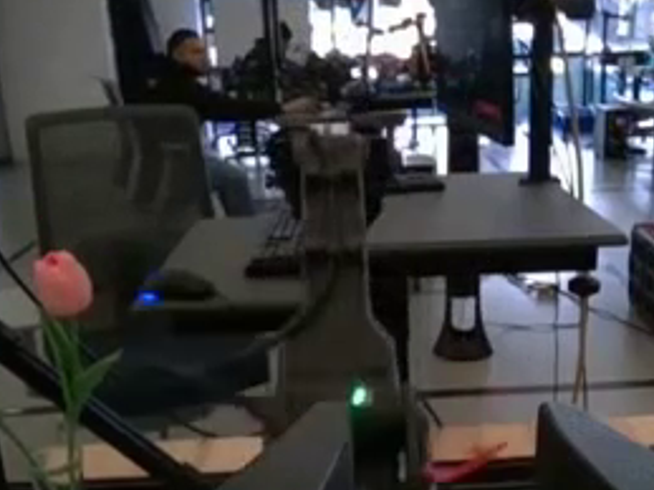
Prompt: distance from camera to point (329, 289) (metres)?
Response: 0.438 metres.

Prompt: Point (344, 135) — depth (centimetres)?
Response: 49.8 centimetres.

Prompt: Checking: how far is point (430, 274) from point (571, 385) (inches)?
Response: 72.7 inches.

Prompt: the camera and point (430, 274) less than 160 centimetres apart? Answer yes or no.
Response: Yes.

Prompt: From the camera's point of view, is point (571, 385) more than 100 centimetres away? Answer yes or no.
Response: Yes.

